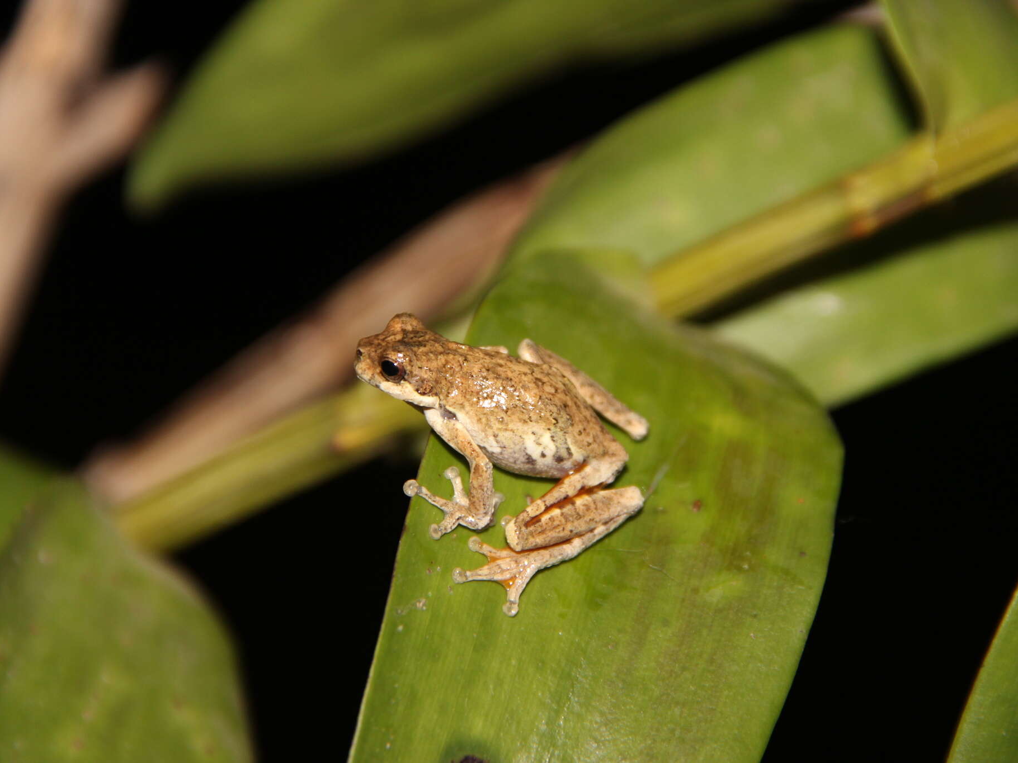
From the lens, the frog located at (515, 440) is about 10.5 centimeters away.
